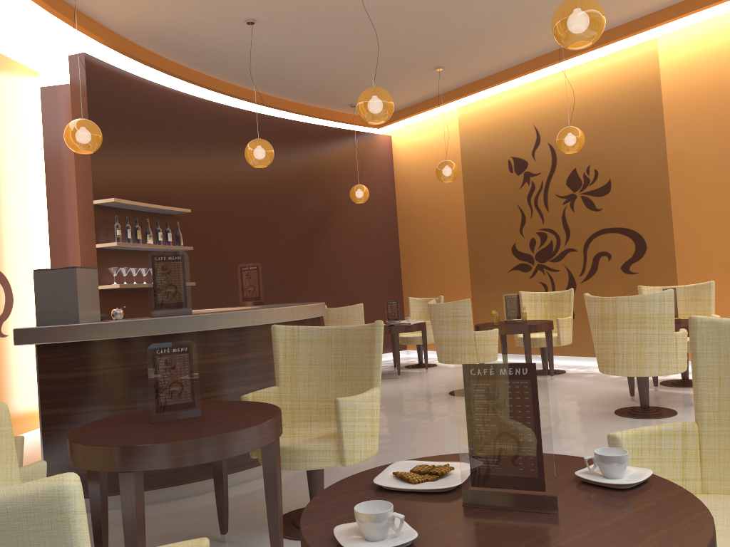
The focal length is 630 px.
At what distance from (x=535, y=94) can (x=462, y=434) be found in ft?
26.4

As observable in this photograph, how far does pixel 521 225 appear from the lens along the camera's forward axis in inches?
351

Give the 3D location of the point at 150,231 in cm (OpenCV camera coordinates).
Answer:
(-238, -47, 699)

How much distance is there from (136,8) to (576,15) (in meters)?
4.30

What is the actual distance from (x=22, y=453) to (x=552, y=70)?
25.2 ft

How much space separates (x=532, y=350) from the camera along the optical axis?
29.1ft

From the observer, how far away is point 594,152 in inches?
316

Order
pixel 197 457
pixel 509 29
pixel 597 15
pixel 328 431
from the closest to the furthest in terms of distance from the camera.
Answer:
1. pixel 197 457
2. pixel 328 431
3. pixel 597 15
4. pixel 509 29

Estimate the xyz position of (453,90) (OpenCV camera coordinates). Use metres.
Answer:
(1.29, -2.68, 9.21)

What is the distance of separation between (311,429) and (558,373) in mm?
5006

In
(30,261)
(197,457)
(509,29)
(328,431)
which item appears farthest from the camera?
(509,29)

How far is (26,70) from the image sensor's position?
6697 mm

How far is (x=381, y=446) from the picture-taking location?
4.74 metres

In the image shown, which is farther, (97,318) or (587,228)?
(587,228)

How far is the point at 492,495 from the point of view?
1.41m

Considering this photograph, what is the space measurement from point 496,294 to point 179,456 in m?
7.49

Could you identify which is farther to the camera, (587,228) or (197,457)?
(587,228)

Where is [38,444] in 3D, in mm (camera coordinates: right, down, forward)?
(-2932, 1538, 5670)

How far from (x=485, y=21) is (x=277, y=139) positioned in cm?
360

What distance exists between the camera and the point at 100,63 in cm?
666

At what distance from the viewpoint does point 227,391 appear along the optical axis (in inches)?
157

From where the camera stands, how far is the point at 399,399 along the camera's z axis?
6.68 m

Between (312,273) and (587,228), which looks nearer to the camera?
(587,228)
